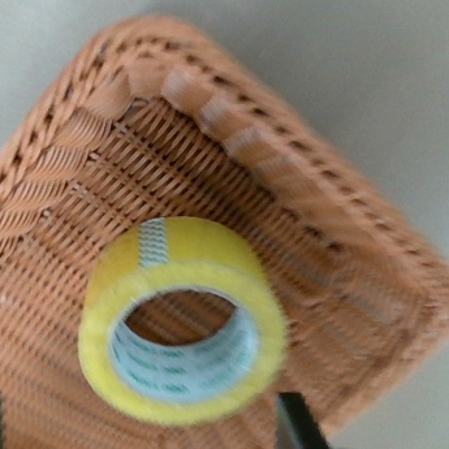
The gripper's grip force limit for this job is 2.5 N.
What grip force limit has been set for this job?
The grip force limit is 2.5 N.
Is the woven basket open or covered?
The woven basket is open.
Would a move to the left bring the gripper in line with the tape at x=184, y=323?
No.
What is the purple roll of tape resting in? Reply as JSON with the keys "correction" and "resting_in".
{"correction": "The roll of tape is yellow, not purple.", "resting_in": "a woven basket"}
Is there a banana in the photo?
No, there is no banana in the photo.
Do we move right or left to line up with the brown wicker basket at x=13, y=275?
Left.
How far forward until the jaws are level with the brown wicker basket at x=13, y=275?
137 mm.
